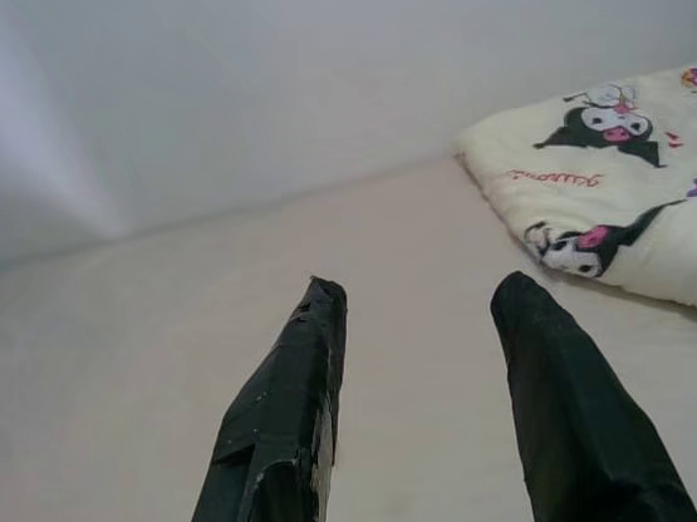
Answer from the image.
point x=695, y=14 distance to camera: 99.8 centimeters.
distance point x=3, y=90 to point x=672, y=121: 120.3 centimeters.
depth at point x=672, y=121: 88.9 centimeters.
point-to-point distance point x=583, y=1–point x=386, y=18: 38.9 centimeters.
